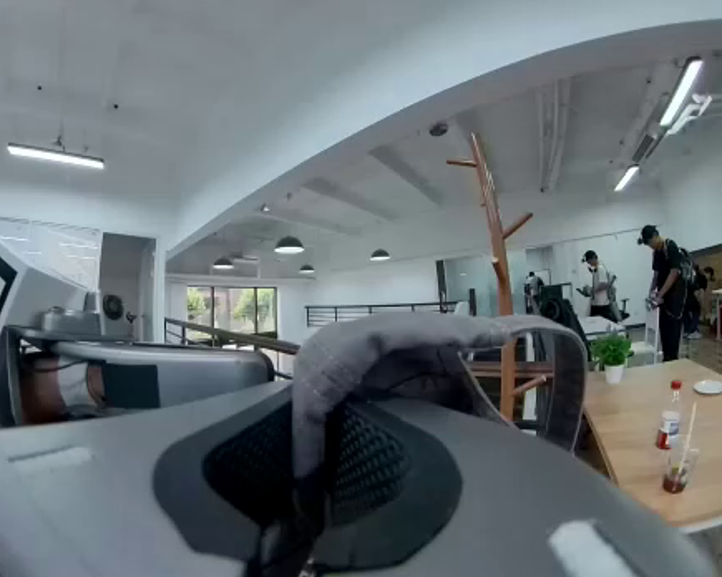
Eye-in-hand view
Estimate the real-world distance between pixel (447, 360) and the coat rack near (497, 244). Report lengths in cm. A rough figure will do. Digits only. 60
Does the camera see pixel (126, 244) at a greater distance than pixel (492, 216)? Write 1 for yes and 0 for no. 1
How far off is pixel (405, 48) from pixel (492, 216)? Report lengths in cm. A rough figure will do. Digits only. 121
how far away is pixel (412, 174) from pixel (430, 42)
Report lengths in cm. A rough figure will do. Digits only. 338
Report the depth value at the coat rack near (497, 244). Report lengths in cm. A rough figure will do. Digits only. 61
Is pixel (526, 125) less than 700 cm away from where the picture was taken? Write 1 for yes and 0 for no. 1
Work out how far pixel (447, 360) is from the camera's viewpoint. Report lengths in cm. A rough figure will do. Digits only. 12
